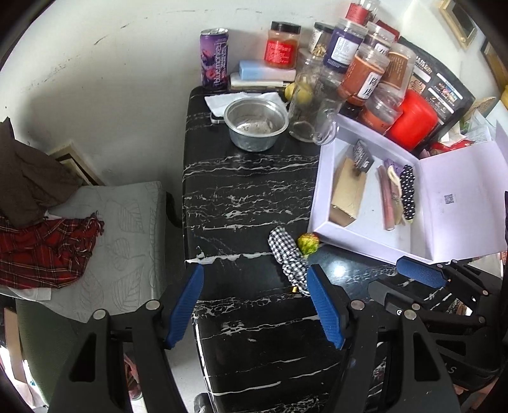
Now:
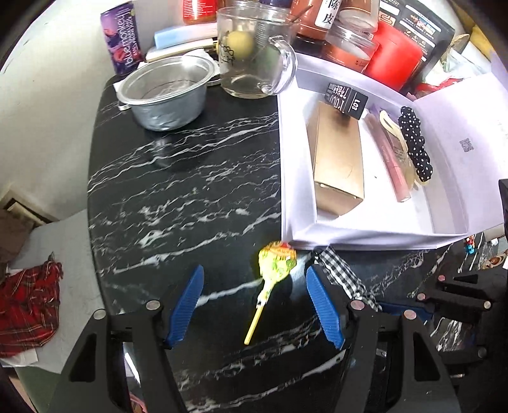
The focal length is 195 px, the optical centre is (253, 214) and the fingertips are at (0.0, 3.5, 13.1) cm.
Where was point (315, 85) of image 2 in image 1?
[349, 139]
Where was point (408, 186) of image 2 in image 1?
[394, 221]
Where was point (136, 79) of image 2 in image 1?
[233, 108]
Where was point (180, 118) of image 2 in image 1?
[261, 147]
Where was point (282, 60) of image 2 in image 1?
[329, 125]
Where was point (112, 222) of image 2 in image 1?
[206, 198]
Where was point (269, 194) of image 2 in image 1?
[305, 206]
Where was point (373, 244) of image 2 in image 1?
[360, 250]
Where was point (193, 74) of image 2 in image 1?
[271, 116]
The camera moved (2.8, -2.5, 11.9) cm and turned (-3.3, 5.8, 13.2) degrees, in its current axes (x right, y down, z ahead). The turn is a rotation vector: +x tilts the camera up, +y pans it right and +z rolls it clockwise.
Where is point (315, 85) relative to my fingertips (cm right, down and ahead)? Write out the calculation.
Same point in image 1: (349, 139)
Lens distortion: too large to triangulate
Depth by eye ~ 21.6 cm
Right of the camera ~ 8.6 cm
Down from the camera ~ -17.8 cm
Offset = (right, down, depth) - fingertips = (8.6, -17.8, 21.6) - (0.0, 3.5, 13.1) = (8.6, -21.3, 8.5) cm
Would closing now pinch that exact spot? no
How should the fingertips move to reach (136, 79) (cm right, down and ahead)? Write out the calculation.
Same point in image 1: (233, 108)
Lens distortion: too large to triangulate
Depth by eye ~ 14.4 cm
Right of the camera ~ -12.6 cm
Down from the camera ~ -14.6 cm
Offset = (right, down, depth) - fingertips = (-12.6, -14.6, 14.4) - (0.0, 3.5, 13.1) = (-12.6, -18.1, 1.3) cm
Would closing now pinch that exact spot? no
